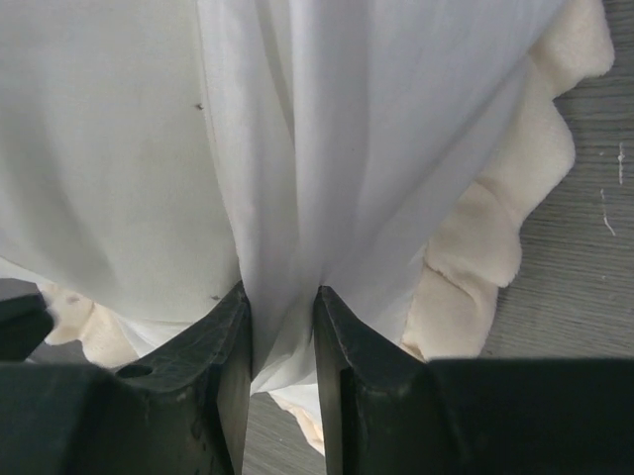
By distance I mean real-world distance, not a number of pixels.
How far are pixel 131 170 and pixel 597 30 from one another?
180 mm

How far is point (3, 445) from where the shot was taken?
0.095ft

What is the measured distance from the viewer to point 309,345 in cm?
14.6

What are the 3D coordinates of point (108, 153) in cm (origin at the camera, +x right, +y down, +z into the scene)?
(-6.8, -2.7, 13.6)

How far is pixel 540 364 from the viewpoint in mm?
36

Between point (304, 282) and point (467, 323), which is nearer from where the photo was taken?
point (304, 282)

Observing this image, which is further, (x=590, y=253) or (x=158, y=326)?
(x=590, y=253)

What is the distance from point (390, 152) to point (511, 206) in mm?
92

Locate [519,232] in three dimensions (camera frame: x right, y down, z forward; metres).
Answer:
(0.094, -0.002, 0.204)

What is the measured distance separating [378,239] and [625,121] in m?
0.120

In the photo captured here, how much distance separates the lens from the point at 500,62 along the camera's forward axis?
12.6cm

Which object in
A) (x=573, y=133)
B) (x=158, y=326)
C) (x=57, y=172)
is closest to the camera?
(x=57, y=172)

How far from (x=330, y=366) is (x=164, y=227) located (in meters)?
0.076

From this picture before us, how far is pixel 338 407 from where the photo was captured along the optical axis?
80mm

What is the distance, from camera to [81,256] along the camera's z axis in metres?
0.154

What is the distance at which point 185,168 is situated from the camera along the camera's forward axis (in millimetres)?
129

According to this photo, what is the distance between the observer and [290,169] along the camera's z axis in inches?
4.47

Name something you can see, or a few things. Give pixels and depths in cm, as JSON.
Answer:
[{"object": "white pillowcase", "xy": [293, 148], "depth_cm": 11.2}]
